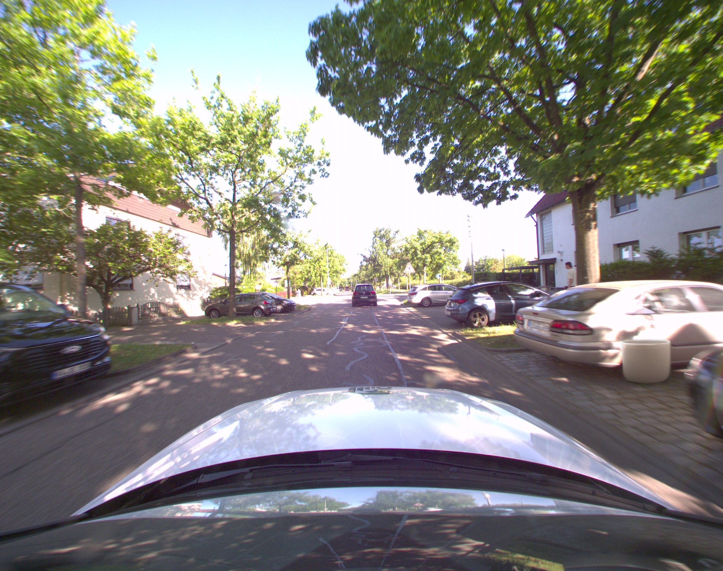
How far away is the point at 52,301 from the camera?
4941mm

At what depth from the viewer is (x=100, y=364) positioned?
4.42 metres

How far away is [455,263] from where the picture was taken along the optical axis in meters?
41.3

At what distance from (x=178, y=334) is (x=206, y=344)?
273cm

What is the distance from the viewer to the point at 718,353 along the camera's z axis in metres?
2.45

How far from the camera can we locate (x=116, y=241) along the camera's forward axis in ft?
39.1

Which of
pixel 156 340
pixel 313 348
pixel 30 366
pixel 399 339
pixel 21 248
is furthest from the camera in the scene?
pixel 21 248

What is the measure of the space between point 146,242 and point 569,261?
25566mm

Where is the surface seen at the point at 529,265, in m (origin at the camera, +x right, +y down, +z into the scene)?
(13.75, -1.51, 22.77)

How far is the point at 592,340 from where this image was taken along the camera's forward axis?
3906 millimetres

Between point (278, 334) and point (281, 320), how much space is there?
16.9ft

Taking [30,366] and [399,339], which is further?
[399,339]

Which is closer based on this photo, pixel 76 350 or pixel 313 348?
pixel 76 350

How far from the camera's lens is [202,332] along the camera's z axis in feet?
34.7

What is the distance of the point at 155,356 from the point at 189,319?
977 cm

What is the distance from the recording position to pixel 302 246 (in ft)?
69.1

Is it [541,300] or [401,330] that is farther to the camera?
[401,330]

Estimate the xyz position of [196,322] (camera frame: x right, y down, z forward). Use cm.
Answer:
(-833, 186, 1326)

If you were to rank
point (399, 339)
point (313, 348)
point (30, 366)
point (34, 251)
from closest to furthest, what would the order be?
point (30, 366), point (313, 348), point (399, 339), point (34, 251)

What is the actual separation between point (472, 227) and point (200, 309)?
21.0 m

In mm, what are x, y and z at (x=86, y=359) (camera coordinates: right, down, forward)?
(-4510, 1205, 4350)

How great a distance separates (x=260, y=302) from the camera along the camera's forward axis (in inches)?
605

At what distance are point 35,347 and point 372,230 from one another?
4689cm
